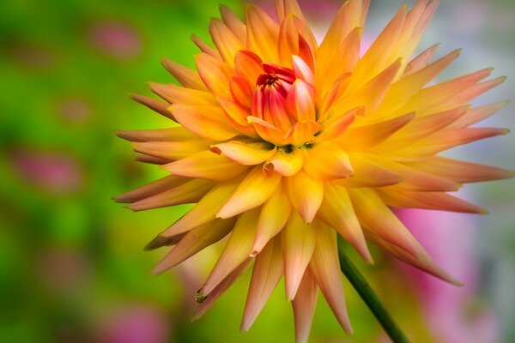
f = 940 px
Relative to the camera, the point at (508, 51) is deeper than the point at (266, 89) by 4.6 inches.
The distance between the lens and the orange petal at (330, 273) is 13.1 inches.
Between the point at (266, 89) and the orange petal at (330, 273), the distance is 2.7 inches.
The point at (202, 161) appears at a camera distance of 13.5 inches.
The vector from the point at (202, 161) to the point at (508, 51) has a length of 7.5 inches.
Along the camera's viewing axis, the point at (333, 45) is 13.9 inches out.
